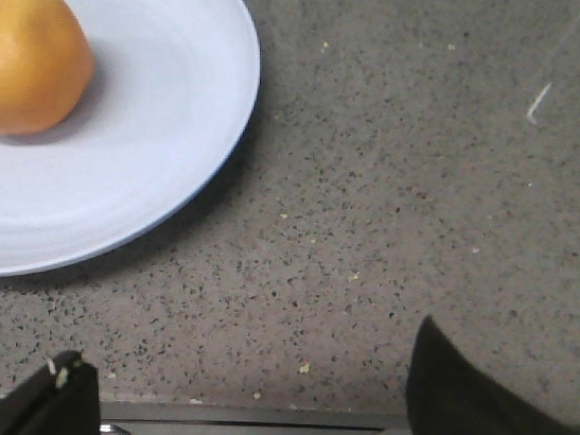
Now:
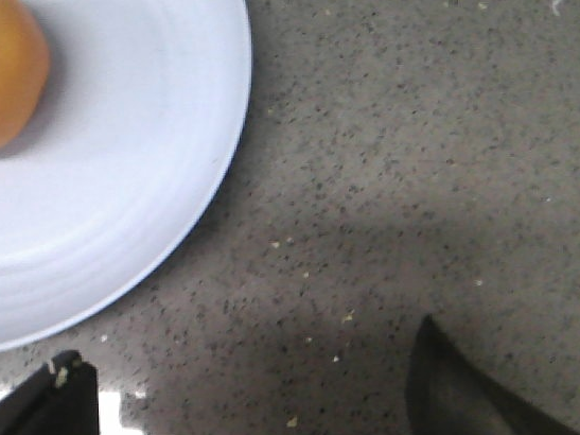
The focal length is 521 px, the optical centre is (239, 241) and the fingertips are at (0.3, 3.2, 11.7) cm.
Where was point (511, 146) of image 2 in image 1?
[489, 144]
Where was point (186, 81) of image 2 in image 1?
[205, 90]
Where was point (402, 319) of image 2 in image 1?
[405, 280]
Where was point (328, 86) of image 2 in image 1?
[325, 100]
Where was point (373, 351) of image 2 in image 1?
[380, 307]
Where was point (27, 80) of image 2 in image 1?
[76, 66]
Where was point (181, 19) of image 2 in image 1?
[202, 50]
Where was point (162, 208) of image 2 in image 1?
[183, 178]
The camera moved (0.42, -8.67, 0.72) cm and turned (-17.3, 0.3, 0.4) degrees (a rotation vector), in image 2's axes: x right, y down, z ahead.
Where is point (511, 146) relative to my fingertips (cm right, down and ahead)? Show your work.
Same point in image 1: (489, 144)
Lens distortion: small
With the camera's turn undone = (489, 144) rotated by (17.3, -0.3, -0.4) degrees = (512, -36)
Parallax in y = -36 − 146 = -182 px
Pixels from centre = -36 − 241 = -277 px
Depth = (focal length × move down − pixels from centre × move ahead) / parallax = (521 × (-8.67) − (-277) × 0.72) / (-182) = (-4517.07 − (-199.44)) / (-182) = -4317.63 / (-182) = 23.7 cm
Right of the camera ≈ 12.2 cm
Down from the camera ≈ -4.2 cm
Offset = (right, down, depth) − fingertips = (12.2, -4.2, 23.7) − (0.3, 3.2, 11.7) = (11.9, -7.4, 12.0) cm
Between the fingers? no
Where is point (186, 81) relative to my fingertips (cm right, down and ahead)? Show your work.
Same point in image 1: (205, 90)
Lens distortion: small
With the camera's turn undone = (205, 90) rotated by (17.3, -0.3, -0.4) degrees = (195, -103)
Parallax in y = -103 − 81 = -184 px
Pixels from centre = -103 − 241 = -344 px
Depth = (focal length × move down − pixels from centre × move ahead) / parallax = (521 × (-8.67) − (-344) × 0.72) / (-184) = (-4517.07 − (-247.68)) / (-184) = -4269.39 / (-184) = 23.2 cm
Right of the camera = (x − centre x) × depth / focal length = (186 − 239) × 23.2 / 521 = -2.4 cm
Down from the camera = (y − centre y) × depth / focal length = (81 − 241) × 23.2 / 521 = -7.1 cm
Offset = (right, down, depth) − fingertips = (-2.4, -7.1, 23.2) − (0.3, 3.2, 11.7) = (-2.7, -10.3, 11.5) cm
Between the fingers? no
